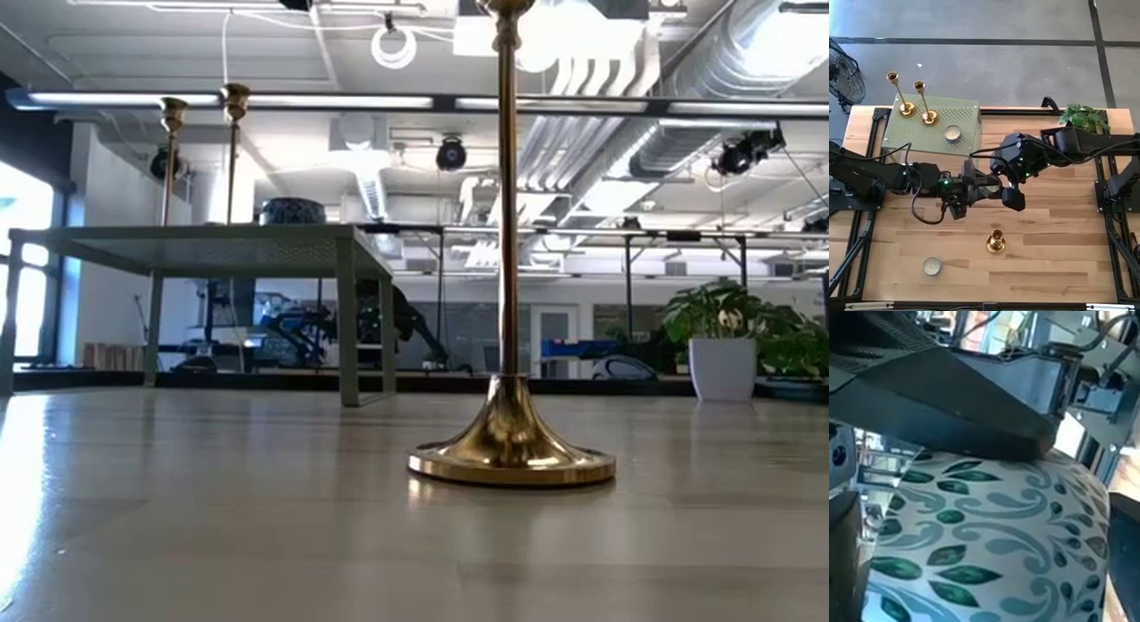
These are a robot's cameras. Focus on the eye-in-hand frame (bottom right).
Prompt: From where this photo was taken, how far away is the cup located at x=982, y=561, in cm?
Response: Depth: 7.1 cm.

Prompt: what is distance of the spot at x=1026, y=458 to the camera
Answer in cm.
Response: Roughly 8.6 cm from the viewpoint.

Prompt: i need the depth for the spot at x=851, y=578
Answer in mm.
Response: 85 mm or so.

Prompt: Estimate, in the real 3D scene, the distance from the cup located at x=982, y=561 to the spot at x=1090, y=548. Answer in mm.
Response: My estimate is 19 mm.

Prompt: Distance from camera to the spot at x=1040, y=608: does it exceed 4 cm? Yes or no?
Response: yes

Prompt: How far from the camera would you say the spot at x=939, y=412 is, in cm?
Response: It's roughly 8.4 cm from the lens.

